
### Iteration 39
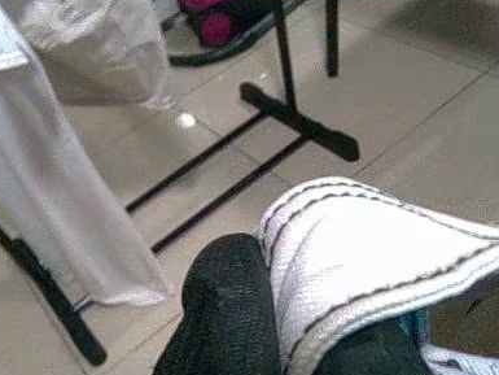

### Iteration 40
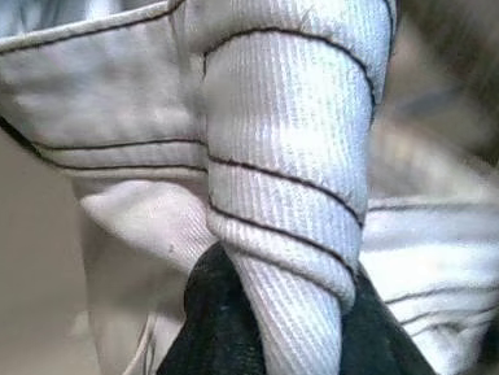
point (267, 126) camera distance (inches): 2.5
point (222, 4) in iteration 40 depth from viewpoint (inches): 2.8
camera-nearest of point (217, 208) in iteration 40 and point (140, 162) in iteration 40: point (217, 208) in iteration 40
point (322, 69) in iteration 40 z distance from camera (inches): 2.5
